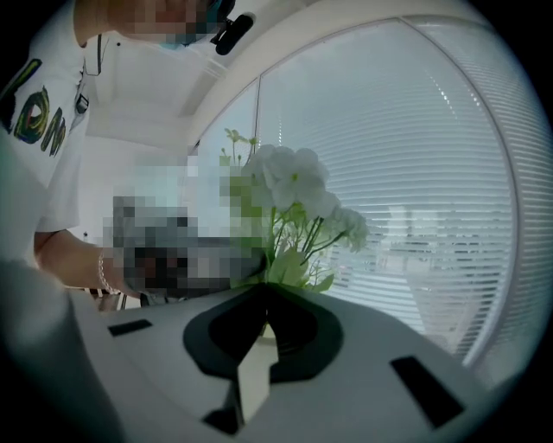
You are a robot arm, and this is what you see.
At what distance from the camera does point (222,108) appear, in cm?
108.3

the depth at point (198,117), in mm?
1755

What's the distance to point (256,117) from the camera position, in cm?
73.4

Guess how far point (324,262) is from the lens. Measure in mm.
455

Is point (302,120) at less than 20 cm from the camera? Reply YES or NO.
NO.

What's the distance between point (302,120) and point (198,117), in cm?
236.3

